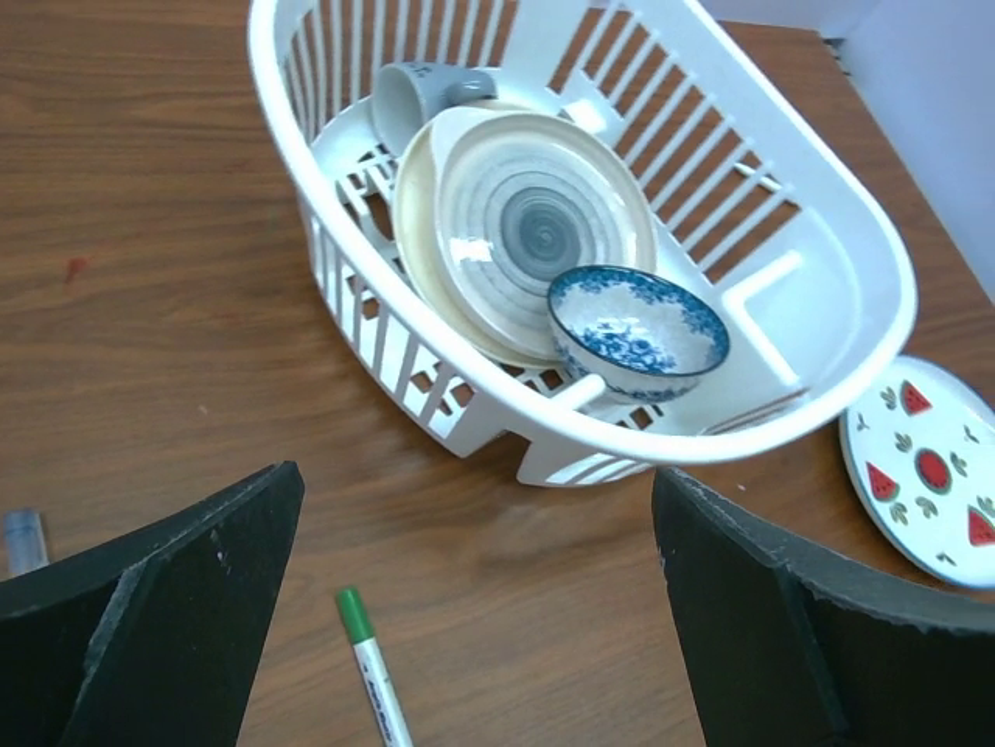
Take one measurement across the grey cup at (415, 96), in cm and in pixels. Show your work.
Physical span ≈ 8.4 cm
Edge pixels: (373, 122), (463, 67)
Span in pixels = √((463 − 373)² + (122 − 67)²) = 105 px
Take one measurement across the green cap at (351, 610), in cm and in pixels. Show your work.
Physical span ≈ 3.0 cm
Edge pixels: (343, 590), (364, 641)
Span in pixels = √((364 − 343)² + (641 − 590)²) = 55 px
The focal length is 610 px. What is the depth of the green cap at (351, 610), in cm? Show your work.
Depth = focal length × physical span / span in pixels = 610 × 3.0 / 55 = 33.3 cm
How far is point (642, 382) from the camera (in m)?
0.342
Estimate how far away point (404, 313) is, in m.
0.257
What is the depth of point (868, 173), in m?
0.707
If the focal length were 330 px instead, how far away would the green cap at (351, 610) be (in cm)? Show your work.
Depth = focal length × physical span / span in pixels = 330 × 3.0 / 55 = 18.0 cm
